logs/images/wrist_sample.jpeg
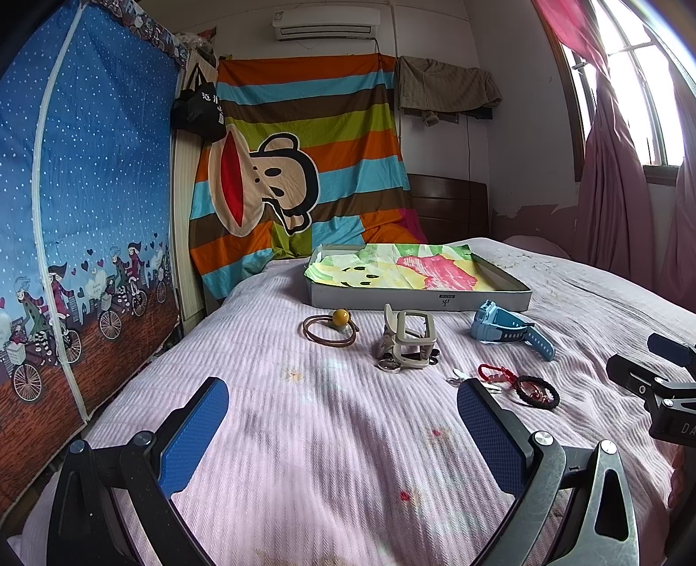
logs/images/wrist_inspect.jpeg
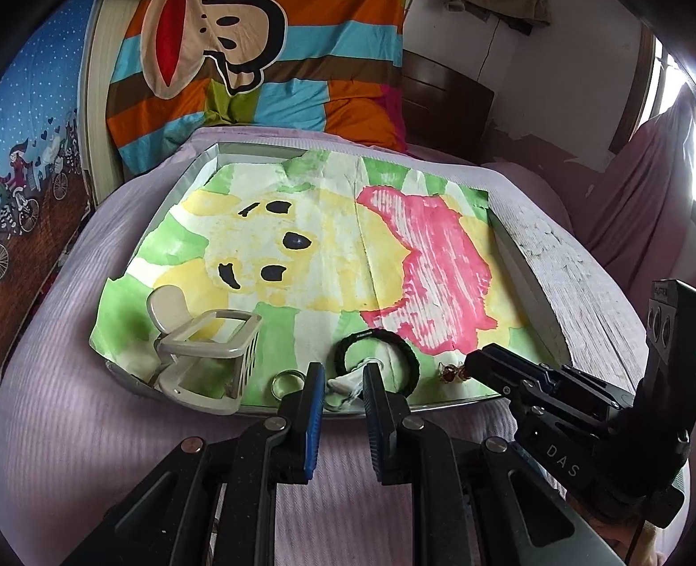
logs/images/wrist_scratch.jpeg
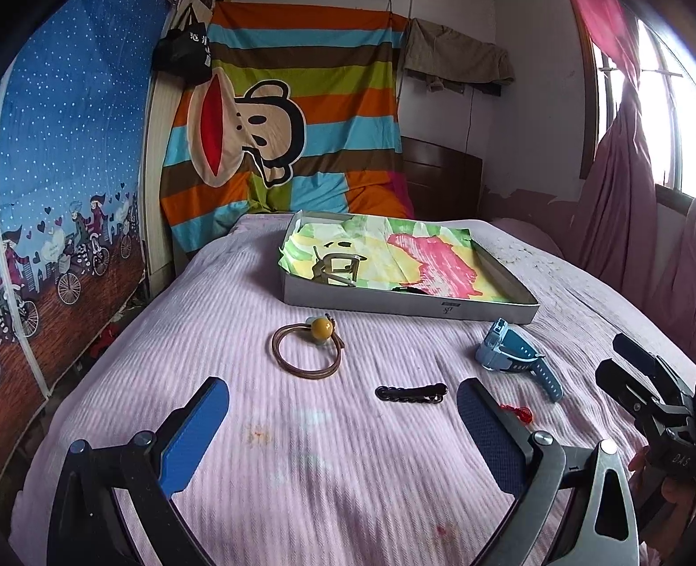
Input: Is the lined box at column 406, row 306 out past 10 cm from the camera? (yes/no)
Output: yes
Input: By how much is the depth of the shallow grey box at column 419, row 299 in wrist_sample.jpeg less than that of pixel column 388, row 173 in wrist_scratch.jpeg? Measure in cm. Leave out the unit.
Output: 112.1
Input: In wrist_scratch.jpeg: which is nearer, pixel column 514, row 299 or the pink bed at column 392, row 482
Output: pink bed at column 392, row 482
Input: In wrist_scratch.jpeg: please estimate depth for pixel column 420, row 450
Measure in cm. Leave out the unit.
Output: 14.3
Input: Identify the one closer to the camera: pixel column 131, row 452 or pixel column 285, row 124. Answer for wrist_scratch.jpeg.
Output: pixel column 131, row 452
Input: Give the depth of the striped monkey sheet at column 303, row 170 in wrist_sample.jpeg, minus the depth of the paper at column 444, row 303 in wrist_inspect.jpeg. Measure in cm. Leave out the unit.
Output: 134.8
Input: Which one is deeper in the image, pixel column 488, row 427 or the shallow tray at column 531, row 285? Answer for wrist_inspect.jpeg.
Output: shallow tray at column 531, row 285
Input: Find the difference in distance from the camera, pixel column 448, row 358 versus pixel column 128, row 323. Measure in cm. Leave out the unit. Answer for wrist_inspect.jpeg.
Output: 8.1
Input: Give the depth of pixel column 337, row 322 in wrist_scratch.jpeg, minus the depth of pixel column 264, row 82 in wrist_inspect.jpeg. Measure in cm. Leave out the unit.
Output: -61.4
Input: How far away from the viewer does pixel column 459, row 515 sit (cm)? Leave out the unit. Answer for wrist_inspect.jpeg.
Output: 4.0
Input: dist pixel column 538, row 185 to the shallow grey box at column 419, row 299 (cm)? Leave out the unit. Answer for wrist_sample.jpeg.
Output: 152.3
